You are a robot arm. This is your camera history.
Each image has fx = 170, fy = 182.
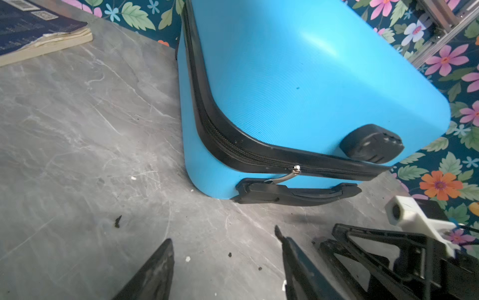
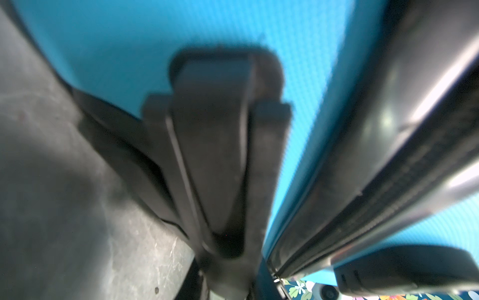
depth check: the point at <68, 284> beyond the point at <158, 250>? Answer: No.
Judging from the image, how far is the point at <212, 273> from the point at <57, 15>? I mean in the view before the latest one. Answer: 45.8 centimetres.
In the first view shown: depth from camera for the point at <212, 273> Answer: 16.7 centimetres.
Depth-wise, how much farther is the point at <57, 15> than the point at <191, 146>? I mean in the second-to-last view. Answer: 10.1 centimetres.
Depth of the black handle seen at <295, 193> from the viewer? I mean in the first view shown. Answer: 20.2 centimetres.
